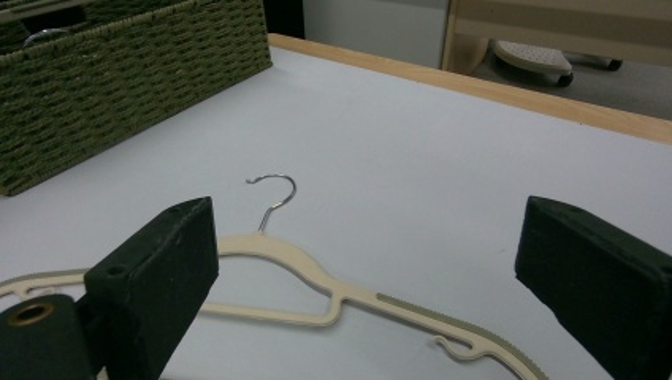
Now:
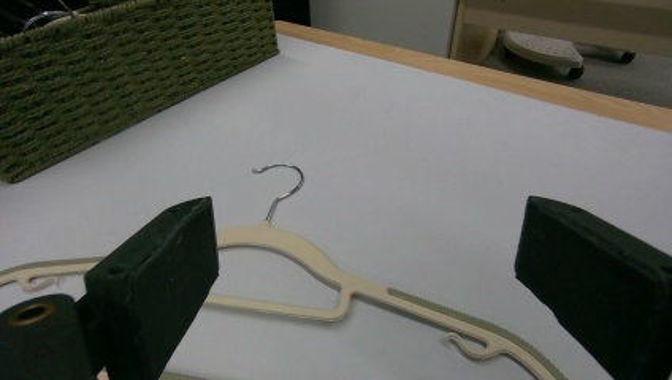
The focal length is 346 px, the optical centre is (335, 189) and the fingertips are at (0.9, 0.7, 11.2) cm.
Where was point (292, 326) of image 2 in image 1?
[284, 332]
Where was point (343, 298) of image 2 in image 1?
[333, 304]
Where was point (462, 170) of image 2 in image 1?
[452, 178]
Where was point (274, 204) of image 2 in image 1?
[267, 213]
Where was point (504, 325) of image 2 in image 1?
[489, 327]
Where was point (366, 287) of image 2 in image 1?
[356, 293]
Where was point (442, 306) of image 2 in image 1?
[430, 310]
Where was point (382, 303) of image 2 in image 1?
[371, 308]
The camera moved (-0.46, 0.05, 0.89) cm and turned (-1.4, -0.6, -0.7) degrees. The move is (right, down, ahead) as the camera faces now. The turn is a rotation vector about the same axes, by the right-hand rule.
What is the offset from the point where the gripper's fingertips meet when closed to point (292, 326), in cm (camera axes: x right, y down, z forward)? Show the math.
In image 1: (284, 332)
Lens distortion: small
With the camera's turn undone = (284, 332) rotated by (1.4, 0.6, 0.7) degrees = (287, 321)
Parallax in x = 287 - 292 = -5 px, too small to triangulate
Depth ≈ 21.8 cm
Right of the camera = (x - centre x) × depth / focal length = (292 - 335) × 21.8 / 346 = -2.7 cm
Down from the camera = (y - centre y) × depth / focal length = (326 - 189) × 21.8 / 346 = 8.6 cm
From the fingertips = (right, down, depth) - fingertips = (-2.7, 8.6, 21.8) - (0.9, 0.7, 11.2) = (-3.6, 7.9, 10.6) cm
If I closed now, would that point be between the fingertips? no
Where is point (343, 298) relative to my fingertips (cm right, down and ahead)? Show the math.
In image 1: (333, 304)
Lens distortion: small
With the camera's turn undone = (333, 304) rotated by (1.4, 0.6, 0.7) degrees = (335, 295)
Parallax in x = 335 - 343 = -8 px, too small to triangulate
Depth ≈ 22.5 cm
Right of the camera = (x - centre x) × depth / focal length = (343 - 335) × 22.5 / 346 = 0.5 cm
Down from the camera = (y - centre y) × depth / focal length = (298 - 189) × 22.5 / 346 = 7.1 cm
From the fingertips = (right, down, depth) - fingertips = (0.5, 7.1, 22.5) - (0.9, 0.7, 11.2) = (-0.4, 6.4, 11.3) cm
If I closed now, would that point be between the fingertips? no
